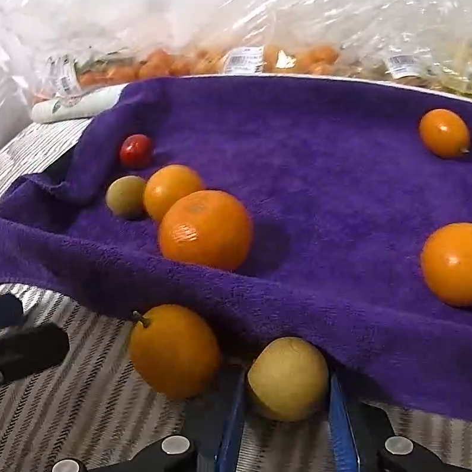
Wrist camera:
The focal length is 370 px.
Question: Is the yellow-green fruit seen at (288, 378)'s width bigger than 60 millimetres? True or false?
Answer: False

Question: So how far away from us is the purple towel seen at (340, 186) in this picture in mm? Answer in a sentence.
Answer: The camera is separated from the purple towel seen at (340, 186) by 203 millimetres.

Question: Looking at this photo, what's the depth of the orange seen at (462, 258) in mm? Answer in a sentence.
Answer: The orange seen at (462, 258) is at a depth of 129 millimetres.

Question: How far into the scene is the yellow-green fruit seen at (288, 378), counting from the camera in mm? Answer in a sentence.
Answer: The scene depth at the yellow-green fruit seen at (288, 378) is 106 millimetres.

